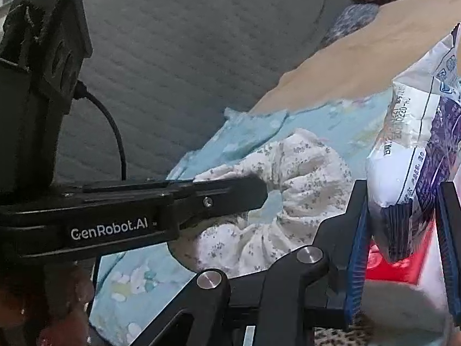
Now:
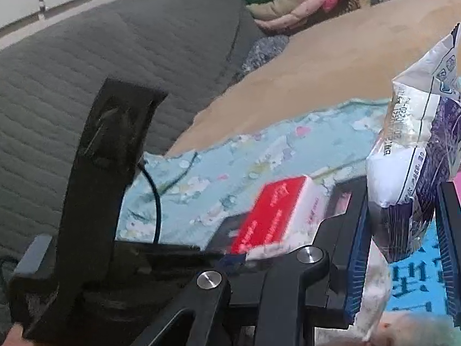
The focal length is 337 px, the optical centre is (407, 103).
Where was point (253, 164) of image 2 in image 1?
[360, 131]
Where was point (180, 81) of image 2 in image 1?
[267, 39]
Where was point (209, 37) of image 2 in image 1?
out of view
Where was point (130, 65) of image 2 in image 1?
[217, 18]
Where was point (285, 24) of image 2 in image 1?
out of view
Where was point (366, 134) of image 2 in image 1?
out of view
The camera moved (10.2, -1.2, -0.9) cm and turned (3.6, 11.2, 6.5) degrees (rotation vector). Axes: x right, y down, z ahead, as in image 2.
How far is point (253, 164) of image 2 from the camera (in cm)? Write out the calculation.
Same point in image 1: (360, 131)
Lens distortion: too large to triangulate
Estimated depth ≈ 62.3 cm
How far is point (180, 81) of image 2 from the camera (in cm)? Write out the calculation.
Same point in image 1: (267, 39)
Lens distortion: too large to triangulate
Estimated depth ≈ 108.7 cm
